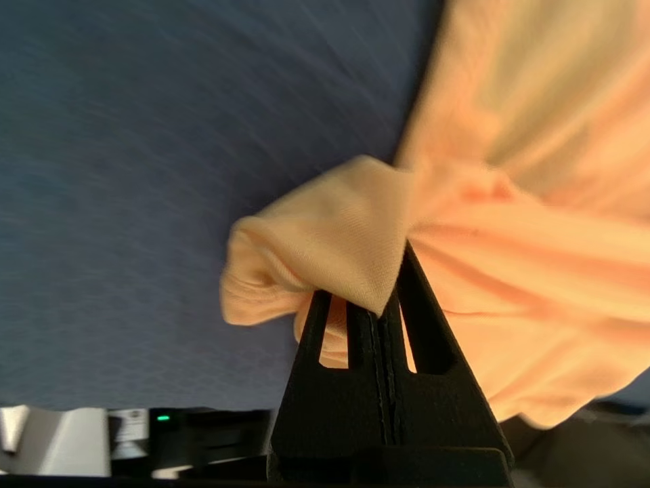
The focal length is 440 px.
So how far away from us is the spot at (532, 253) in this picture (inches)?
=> about 5.7 inches
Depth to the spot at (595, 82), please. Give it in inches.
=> about 4.6 inches
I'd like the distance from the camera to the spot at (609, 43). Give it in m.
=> about 0.112 metres
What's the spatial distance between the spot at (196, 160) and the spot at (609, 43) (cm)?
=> about 10.9 centimetres
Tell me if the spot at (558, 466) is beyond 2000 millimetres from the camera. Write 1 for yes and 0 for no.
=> 0
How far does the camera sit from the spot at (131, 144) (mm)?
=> about 99 millimetres
